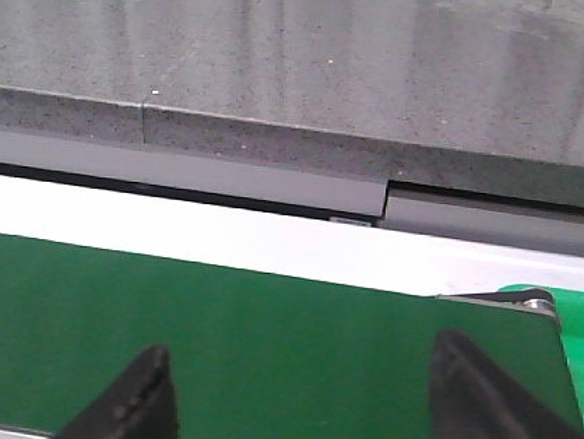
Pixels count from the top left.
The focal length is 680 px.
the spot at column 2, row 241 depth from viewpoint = 18.0 inches
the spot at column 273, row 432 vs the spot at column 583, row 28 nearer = the spot at column 273, row 432
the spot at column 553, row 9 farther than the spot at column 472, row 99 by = 10.6 inches
